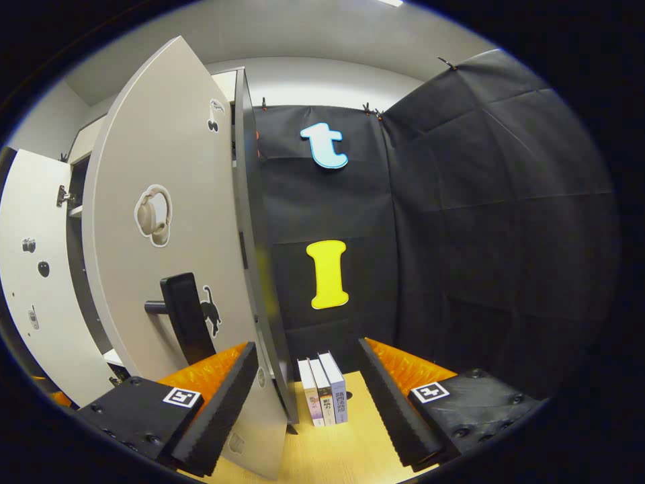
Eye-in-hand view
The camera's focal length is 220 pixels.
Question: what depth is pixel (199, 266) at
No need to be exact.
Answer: Depth: 7 inches.

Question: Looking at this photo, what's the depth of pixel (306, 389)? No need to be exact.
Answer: Around 15 inches.

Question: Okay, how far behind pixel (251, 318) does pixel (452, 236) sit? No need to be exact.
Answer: I'd say 15 inches.

